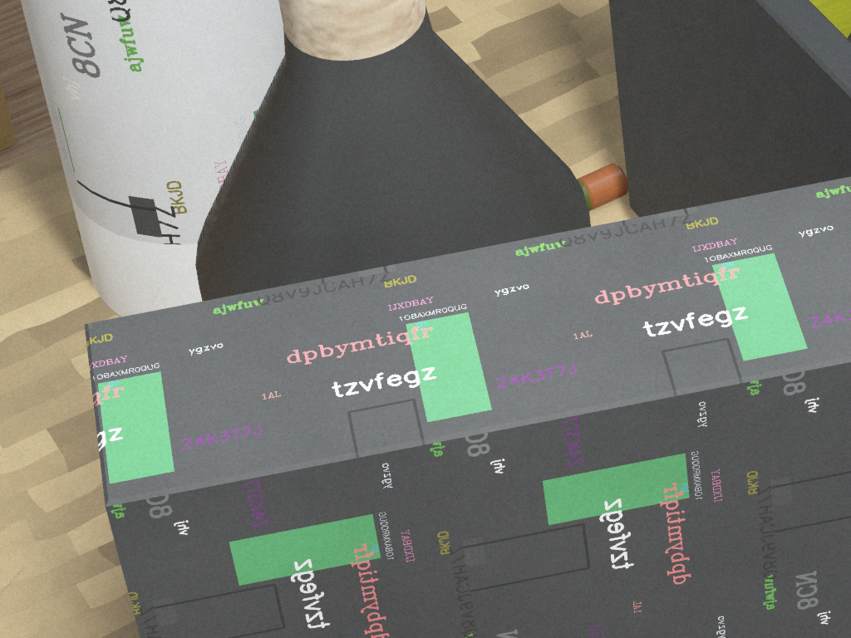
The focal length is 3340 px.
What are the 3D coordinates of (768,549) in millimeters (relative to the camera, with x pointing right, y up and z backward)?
(66, -45, -648)

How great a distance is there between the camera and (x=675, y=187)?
3.368 feet

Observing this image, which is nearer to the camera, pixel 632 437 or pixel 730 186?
pixel 632 437

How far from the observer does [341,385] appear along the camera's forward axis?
2.059 ft

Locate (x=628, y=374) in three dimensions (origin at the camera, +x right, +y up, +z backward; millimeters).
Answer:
(38, -10, -620)

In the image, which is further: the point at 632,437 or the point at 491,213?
the point at 491,213

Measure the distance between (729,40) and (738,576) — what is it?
1.032ft

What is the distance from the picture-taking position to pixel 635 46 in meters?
1.01

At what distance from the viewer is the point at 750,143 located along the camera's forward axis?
0.95 m

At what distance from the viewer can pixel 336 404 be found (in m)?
0.62

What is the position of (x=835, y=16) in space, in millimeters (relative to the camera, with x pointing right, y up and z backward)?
(129, 95, -1049)

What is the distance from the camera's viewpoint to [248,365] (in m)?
0.63

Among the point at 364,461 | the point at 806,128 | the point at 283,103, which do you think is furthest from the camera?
the point at 806,128

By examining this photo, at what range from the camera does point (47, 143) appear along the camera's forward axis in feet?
8.28

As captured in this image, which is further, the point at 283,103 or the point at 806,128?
the point at 806,128

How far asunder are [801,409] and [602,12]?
0.56 metres

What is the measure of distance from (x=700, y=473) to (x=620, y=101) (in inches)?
16.68

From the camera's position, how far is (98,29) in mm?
986

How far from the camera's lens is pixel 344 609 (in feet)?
2.10

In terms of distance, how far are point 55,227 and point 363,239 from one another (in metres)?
0.43

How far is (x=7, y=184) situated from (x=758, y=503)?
1.783ft

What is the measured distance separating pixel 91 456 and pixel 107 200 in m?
0.08

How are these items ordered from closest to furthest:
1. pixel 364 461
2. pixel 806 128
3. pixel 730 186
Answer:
1. pixel 364 461
2. pixel 806 128
3. pixel 730 186
